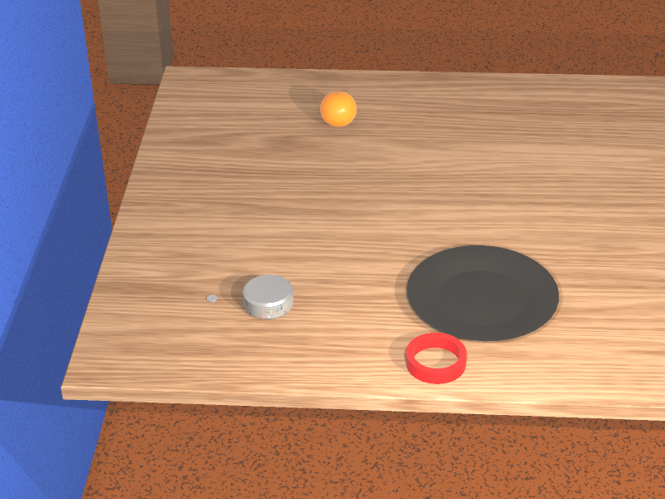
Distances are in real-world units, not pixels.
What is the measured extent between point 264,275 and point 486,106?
0.743 m

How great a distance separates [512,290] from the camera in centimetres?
232.0

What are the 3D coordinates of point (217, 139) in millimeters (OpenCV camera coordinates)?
(-232, -221, 2722)

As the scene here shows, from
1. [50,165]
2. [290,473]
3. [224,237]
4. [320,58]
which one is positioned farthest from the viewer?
[320,58]

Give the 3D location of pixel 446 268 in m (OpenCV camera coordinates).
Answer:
(0.200, 0.033, 2.363)

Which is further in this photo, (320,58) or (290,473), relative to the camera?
(320,58)

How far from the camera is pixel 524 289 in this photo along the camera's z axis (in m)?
2.321

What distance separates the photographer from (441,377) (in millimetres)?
2135

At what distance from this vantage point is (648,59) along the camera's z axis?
455.4 centimetres

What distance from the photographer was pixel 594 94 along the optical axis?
283.9 centimetres

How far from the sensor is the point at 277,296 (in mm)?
2268

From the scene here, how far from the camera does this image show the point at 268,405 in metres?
2.147

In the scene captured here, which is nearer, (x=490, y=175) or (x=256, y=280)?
(x=256, y=280)

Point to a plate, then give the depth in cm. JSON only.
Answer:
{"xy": [482, 293], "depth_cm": 231.6}

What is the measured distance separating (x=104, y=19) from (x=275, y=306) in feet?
7.616

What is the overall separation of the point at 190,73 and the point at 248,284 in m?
0.791

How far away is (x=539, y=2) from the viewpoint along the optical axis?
192.53 inches

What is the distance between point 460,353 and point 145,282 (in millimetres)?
575
